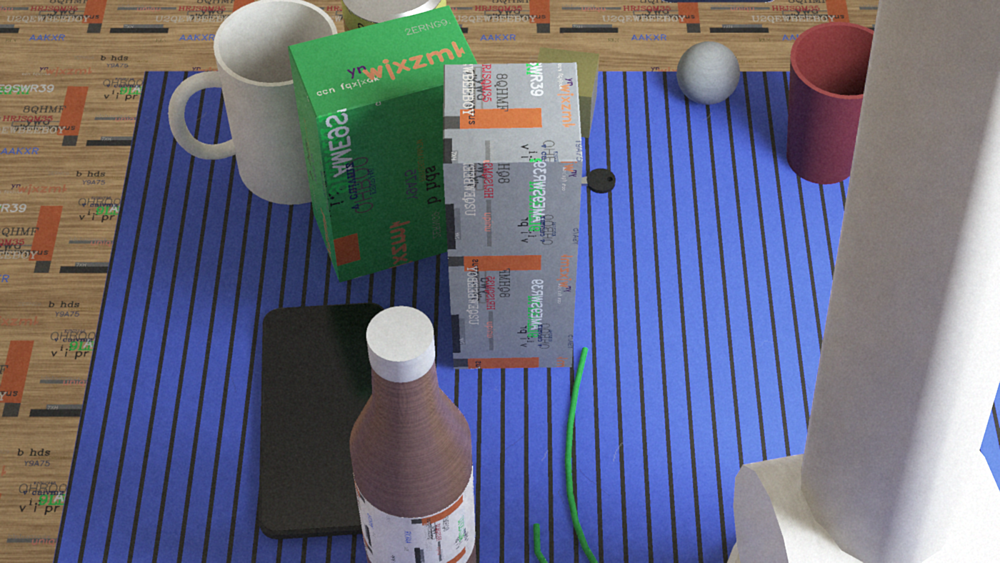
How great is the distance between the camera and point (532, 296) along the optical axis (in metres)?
0.932

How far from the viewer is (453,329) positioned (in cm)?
95.7

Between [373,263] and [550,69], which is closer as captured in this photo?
[550,69]

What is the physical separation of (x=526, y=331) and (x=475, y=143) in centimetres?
15.6

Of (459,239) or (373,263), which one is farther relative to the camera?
(373,263)

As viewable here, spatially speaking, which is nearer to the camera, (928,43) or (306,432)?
(928,43)

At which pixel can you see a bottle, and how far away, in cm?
(411, 451), 76.9 cm

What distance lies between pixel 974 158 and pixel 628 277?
46.5 cm

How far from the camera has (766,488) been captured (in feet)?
2.567

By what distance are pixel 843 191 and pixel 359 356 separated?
1.114 ft

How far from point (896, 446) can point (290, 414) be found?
39.6cm

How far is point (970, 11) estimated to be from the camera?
53.7 cm

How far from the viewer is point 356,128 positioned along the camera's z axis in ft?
3.034

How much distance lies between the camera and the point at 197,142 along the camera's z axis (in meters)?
1.049

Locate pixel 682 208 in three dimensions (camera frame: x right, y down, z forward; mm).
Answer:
(119, -48, 1066)

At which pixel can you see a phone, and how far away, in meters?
[311,418], 0.962 meters

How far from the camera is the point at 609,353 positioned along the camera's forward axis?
3.274 feet

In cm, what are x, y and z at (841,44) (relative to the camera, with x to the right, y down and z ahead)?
(21.9, -15.2, 104.5)

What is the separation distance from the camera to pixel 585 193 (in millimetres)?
1074
